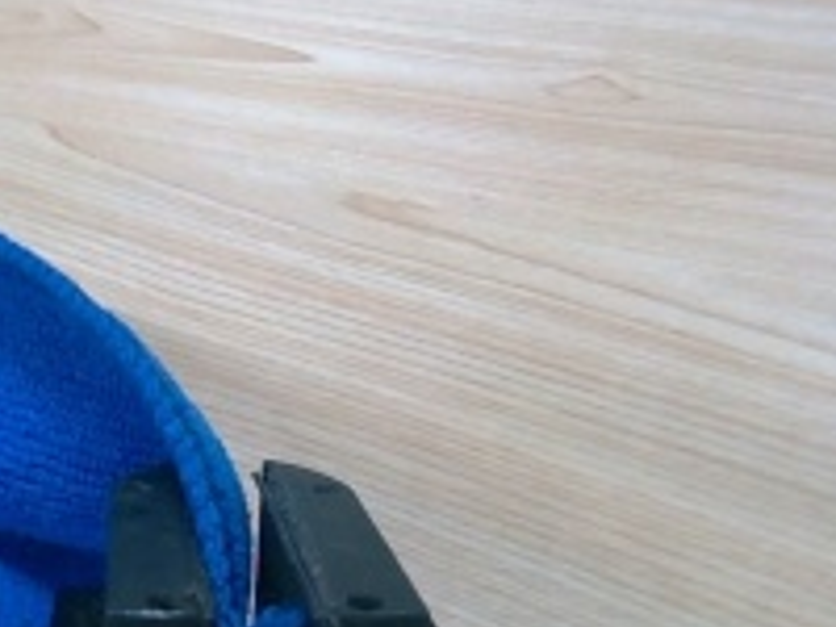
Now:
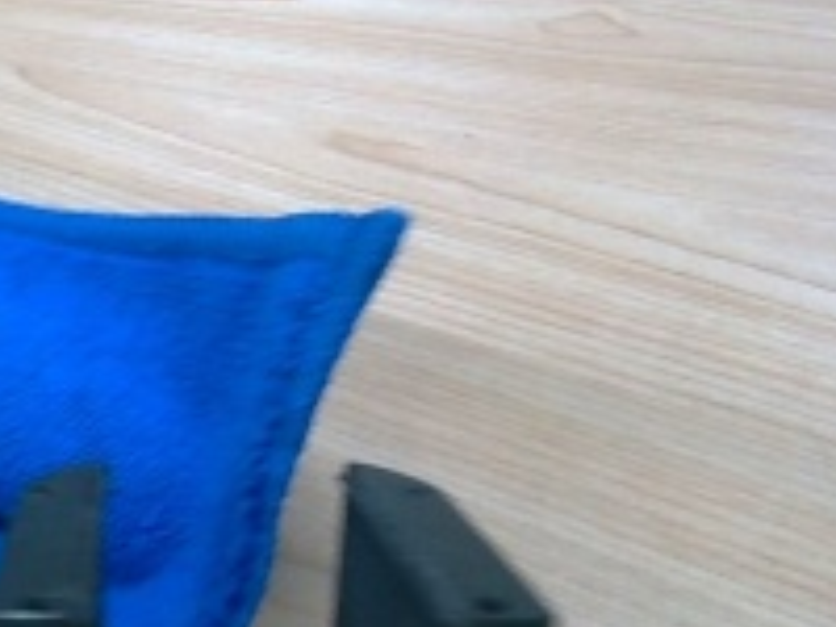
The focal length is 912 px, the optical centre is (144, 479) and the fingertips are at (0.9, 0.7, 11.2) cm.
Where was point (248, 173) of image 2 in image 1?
[268, 232]
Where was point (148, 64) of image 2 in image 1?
[173, 125]
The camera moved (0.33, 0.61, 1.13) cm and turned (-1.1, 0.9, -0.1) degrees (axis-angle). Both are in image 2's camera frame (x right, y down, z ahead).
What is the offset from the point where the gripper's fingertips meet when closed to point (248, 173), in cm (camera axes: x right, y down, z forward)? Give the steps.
Match in image 1: (268, 232)
Lens distortion: small
Without the rotation = (268, 232) rotated by (1.1, -0.9, 0.1) degrees = (255, 214)
Shift in y = 214 - 173 = 41 px
Pixels from centre = 214 - 479 = -265 px
Depth = (focal length * move down - pixels from centre * move ahead) / shift = (912 * 0.61 - (-265) * 1.13) / 41 = (556.32 - (-299.45)) / 41 = 855.77 / 41 = 20.9 cm
Right of the camera = (x - centre x) * depth / focal length = (248 - 144) * 20.9 / 912 = 2.4 cm
Down from the camera = (y - centre y) * depth / focal length = (173 - 479) * 20.9 / 912 = -7.0 cm
From the fingertips = (right, down, depth) - fingertips = (2.4, -7.0, 20.9) - (0.9, 0.7, 11.2) = (1.5, -7.7, 9.7) cm
Between the fingers? no
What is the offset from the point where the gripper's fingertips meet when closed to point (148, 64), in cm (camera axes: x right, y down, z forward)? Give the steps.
Match in image 1: (173, 125)
Lens distortion: small
Without the rotation = (173, 125) rotated by (1.1, -0.9, 0.1) degrees = (159, 105)
Shift in y = 105 - 64 = 41 px
Pixels from centre = 105 - 479 = -374 px
Depth = (focal length * move down - pixels from centre * move ahead) / shift = (912 * 0.61 - (-374) * 1.13) / 41 = (556.32 - (-422.62)) / 41 = 978.94 / 41 = 23.9 cm
Right of the camera = (x - centre x) * depth / focal length = (148 - 144) * 23.9 / 912 = 0.1 cm
Down from the camera = (y - centre y) * depth / focal length = (64 - 479) * 23.9 / 912 = -10.9 cm
From the fingertips = (right, down, depth) - fingertips = (0.1, -10.9, 23.9) - (0.9, 0.7, 11.2) = (-0.8, -11.6, 12.7) cm
Between the fingers? no
